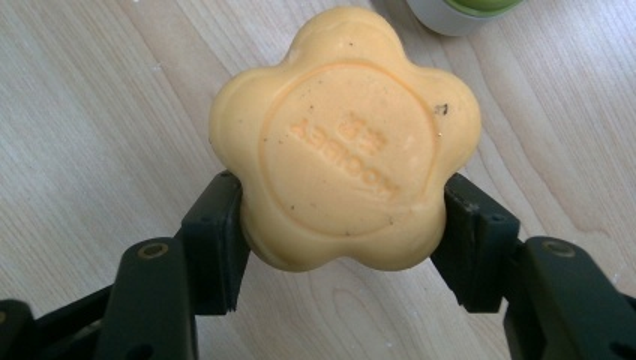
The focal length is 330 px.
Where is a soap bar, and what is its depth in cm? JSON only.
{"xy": [345, 126], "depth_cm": 6.8}
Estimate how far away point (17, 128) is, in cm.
13.0
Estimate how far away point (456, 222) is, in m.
0.08
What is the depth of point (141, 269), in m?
0.06
